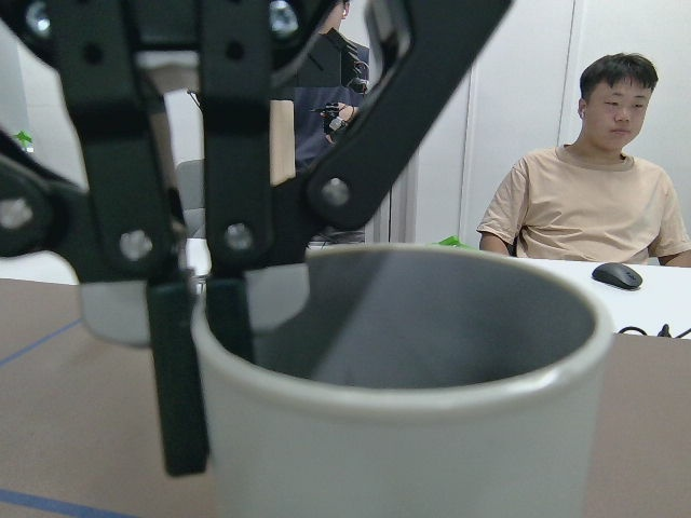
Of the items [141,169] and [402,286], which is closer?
[141,169]

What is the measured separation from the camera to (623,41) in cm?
217.7

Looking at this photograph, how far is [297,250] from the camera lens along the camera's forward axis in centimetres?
10.1

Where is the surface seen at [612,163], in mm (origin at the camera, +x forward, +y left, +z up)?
(1503, -801, 283)

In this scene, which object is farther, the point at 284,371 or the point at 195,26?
the point at 284,371

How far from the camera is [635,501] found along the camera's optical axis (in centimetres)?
35.5

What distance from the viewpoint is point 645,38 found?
215.8 cm

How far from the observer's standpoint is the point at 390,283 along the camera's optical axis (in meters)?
0.14

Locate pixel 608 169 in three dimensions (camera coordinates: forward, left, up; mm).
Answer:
(1497, -785, 263)

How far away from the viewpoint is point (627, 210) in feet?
4.75

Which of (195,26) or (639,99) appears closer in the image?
(195,26)

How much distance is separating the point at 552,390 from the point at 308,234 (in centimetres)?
5.3

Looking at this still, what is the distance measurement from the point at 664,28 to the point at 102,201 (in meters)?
2.67

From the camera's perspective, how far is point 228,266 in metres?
0.10

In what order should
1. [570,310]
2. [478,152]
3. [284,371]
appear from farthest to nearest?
[478,152]
[284,371]
[570,310]

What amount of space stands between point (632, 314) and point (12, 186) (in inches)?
41.43

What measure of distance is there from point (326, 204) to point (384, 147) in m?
0.02

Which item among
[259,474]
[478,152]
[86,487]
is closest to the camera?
[259,474]

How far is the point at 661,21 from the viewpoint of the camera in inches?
83.81

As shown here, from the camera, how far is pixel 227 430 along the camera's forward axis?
0.280 ft

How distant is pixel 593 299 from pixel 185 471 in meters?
0.09

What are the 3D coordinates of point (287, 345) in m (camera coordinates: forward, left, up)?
(0.137, 0.016, -0.024)

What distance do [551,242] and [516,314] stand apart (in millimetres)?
1473
